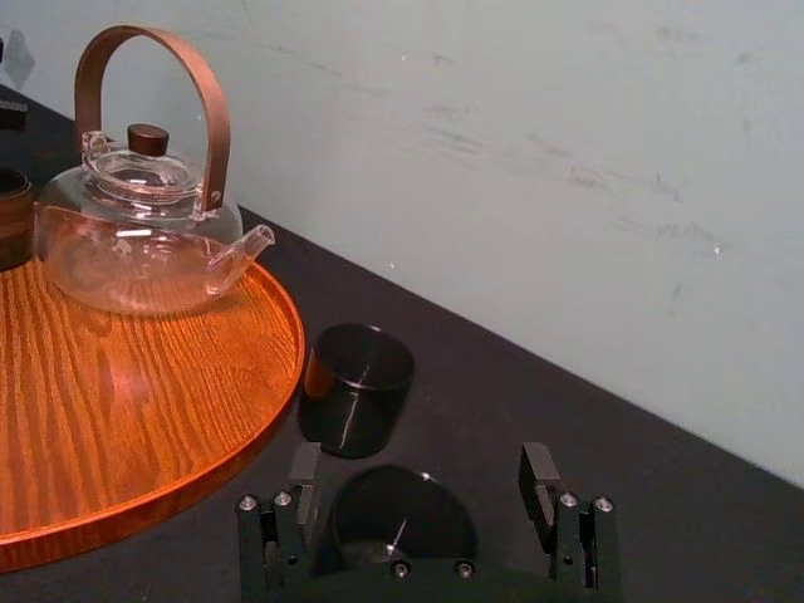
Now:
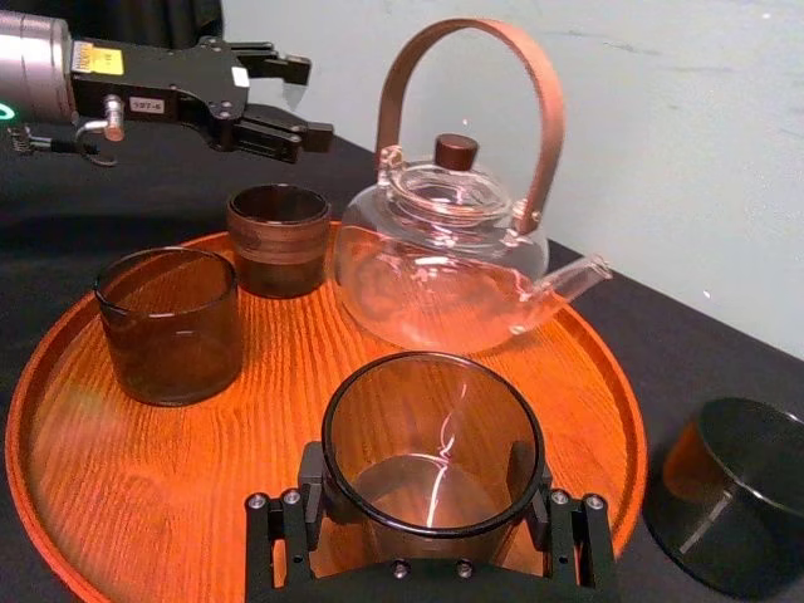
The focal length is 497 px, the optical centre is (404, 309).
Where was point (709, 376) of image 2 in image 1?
[377, 322]
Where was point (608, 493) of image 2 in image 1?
[271, 406]
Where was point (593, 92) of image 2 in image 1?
[298, 99]
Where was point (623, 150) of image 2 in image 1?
[324, 149]
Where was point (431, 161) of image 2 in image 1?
[126, 147]
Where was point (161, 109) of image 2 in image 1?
out of view
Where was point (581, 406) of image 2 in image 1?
[266, 347]
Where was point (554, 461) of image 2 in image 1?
[232, 388]
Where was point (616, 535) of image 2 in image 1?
[264, 426]
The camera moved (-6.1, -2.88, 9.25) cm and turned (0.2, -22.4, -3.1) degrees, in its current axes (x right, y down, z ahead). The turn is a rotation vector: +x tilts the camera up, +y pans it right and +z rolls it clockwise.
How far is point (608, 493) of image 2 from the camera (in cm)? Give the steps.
Match in image 1: (271, 406)
Lens distortion: small
Corrected for the turn = (271, 406) rotated by (-0.2, 22.4, 3.1) degrees = (464, 403)
Shift in x = 464 - 608 = -144 px
Pixels from centre = 464 - 404 = 60 px
Depth = (focal length × move right - pixels from centre × move ahead) / shift = (497 × (-6.1) - 60 × 9.25) / (-144) = (-3031.7 - 555) / (-144) = -3586.7 / (-144) = 24.9 cm
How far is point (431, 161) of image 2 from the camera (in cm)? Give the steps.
Match in image 1: (126, 147)
Lens distortion: small
Corrected for the turn = (126, 147) rotated by (-0.2, 22.4, 3.1) degrees = (352, 160)
Shift in x = 352 - 431 = -79 px
Pixels from centre = 352 - 404 = -52 px
Depth = (focal length × move right - pixels from centre × move ahead) / shift = (497 × (-6.1) - (-52) × 9.25) / (-79) = (-3031.7 - (-481)) / (-79) = -2550.7 / (-79) = 32.3 cm
